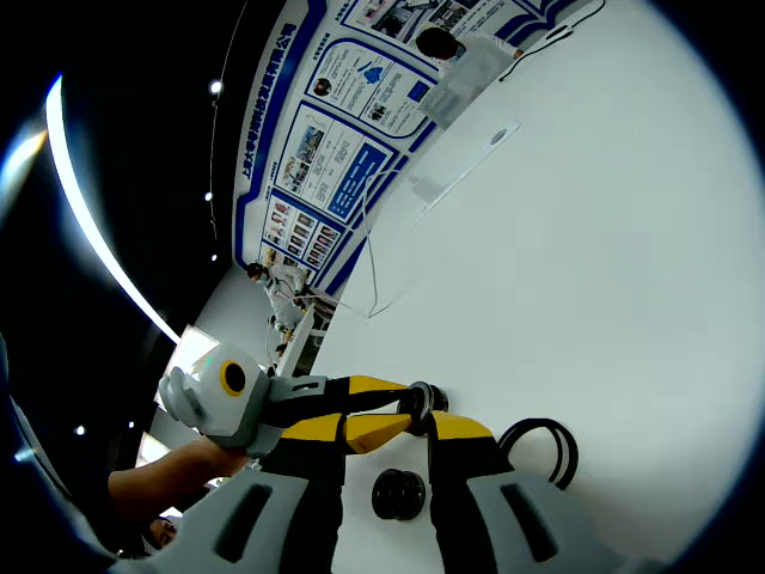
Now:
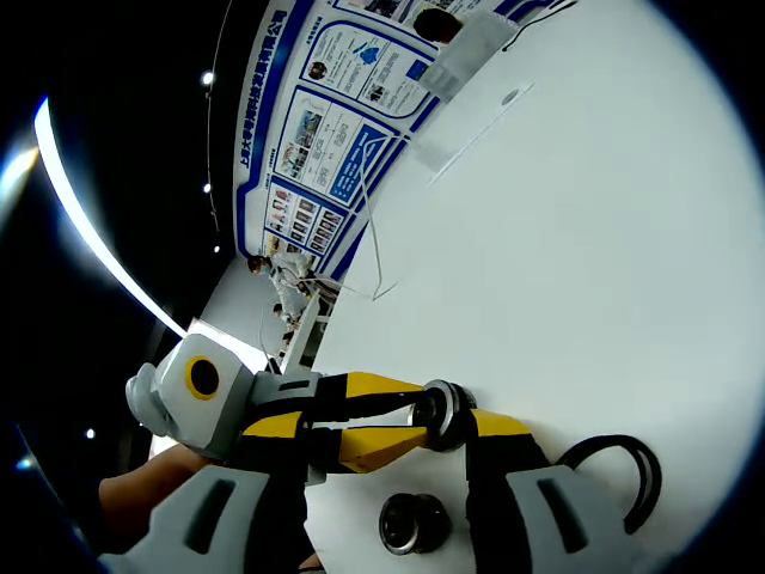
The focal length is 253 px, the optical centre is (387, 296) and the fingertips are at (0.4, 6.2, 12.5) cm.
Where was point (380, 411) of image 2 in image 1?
[376, 407]
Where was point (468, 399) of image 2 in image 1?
[442, 397]
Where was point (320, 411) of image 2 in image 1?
[328, 405]
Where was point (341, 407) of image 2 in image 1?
[345, 403]
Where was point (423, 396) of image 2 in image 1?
[408, 393]
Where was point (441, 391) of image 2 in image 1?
[422, 390]
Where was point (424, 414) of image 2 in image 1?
[408, 406]
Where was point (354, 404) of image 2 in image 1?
[355, 400]
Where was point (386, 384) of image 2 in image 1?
[380, 384]
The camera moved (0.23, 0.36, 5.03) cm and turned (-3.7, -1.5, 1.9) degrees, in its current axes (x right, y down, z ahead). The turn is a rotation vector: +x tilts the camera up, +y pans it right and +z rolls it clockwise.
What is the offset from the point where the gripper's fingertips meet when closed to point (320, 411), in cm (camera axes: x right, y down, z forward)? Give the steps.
In image 1: (328, 405)
Lens distortion: small
With the camera's turn undone = (328, 405) rotated by (3.7, 1.5, -1.9) degrees = (340, 387)
Parallax in y = 387 - 411 = -24 px
Pixels from centre = 387 - 296 = 91 px
Depth = (focal length · move down - pixels from centre · move ahead) / parallax = (253 · 0.36 - 91 · 5.03) / (-24) = (91.08 - 457.73) / (-24) = -366.65 / (-24) = 15.3 cm
Right of the camera ≈ -4.4 cm
Down from the camera ≈ 7.7 cm
Offset = (right, down, depth) - fingertips = (-4.4, 7.7, 15.3) - (0.4, 6.2, 12.5) = (-4.8, 1.5, 2.8) cm
Is that point where the fingertips would close? no
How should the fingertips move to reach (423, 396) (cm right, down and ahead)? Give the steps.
In image 1: (408, 393)
Lens distortion: small
With the camera's turn undone = (408, 393) rotated by (3.7, 1.5, -1.9) degrees = (417, 374)
Parallax in y = 374 - 396 = -22 px
Pixels from centre = 374 - 296 = 78 px
Depth = (focal length · move down - pixels from centre · move ahead) / parallax = (253 · 0.36 - 78 · 5.03) / (-22) = (91.08 - 392.34) / (-22) = -301.26 / (-22) = 13.7 cm
Right of the camera ≈ 2.1 cm
Down from the camera ≈ 5.8 cm
Offset = (right, down, depth) - fingertips = (2.1, 5.8, 13.7) - (0.4, 6.2, 12.5) = (1.7, -0.4, 1.2) cm
Is that point where the fingertips would close? maybe
